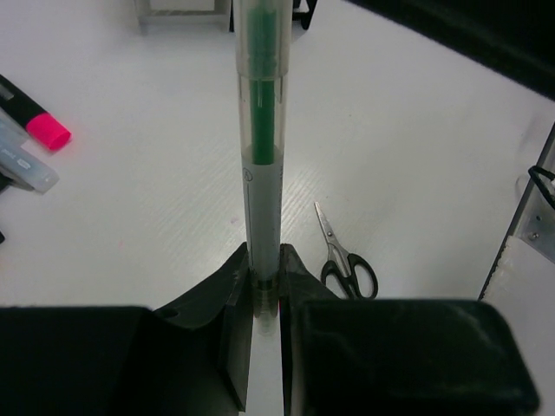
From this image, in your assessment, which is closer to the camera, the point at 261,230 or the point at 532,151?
the point at 261,230

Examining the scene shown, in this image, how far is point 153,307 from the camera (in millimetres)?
305

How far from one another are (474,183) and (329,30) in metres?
0.283

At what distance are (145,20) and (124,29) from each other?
0.028 metres

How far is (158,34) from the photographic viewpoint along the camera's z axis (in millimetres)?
411

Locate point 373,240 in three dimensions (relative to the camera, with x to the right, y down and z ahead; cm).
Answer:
(10.2, 3.1, 36.8)

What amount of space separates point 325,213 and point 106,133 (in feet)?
0.812

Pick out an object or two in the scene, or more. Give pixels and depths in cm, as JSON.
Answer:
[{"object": "green pen", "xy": [262, 130], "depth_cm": 7.9}]

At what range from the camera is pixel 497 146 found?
0.450 m

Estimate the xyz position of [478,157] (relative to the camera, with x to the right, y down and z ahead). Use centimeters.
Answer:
(25.9, -7.2, 43.8)

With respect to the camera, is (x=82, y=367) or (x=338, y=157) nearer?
(x=82, y=367)

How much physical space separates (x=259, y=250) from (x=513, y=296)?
388mm

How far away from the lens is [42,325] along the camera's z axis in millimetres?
33

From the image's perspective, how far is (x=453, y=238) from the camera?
0.387 metres

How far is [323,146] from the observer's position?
39.9 cm

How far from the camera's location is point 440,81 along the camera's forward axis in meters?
0.474

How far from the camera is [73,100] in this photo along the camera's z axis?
36.0 centimetres

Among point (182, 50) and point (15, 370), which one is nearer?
point (15, 370)
